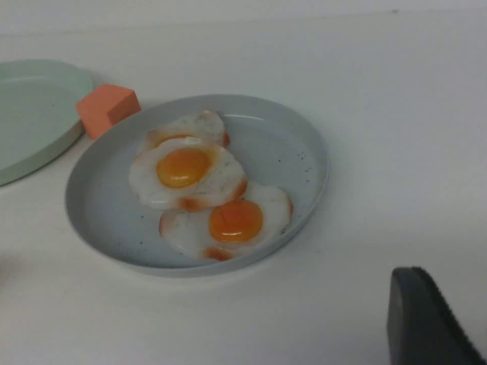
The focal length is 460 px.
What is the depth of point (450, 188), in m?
0.327
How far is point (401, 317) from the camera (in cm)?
8.8
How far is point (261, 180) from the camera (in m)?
0.343
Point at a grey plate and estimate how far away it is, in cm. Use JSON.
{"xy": [278, 148], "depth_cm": 36.9}
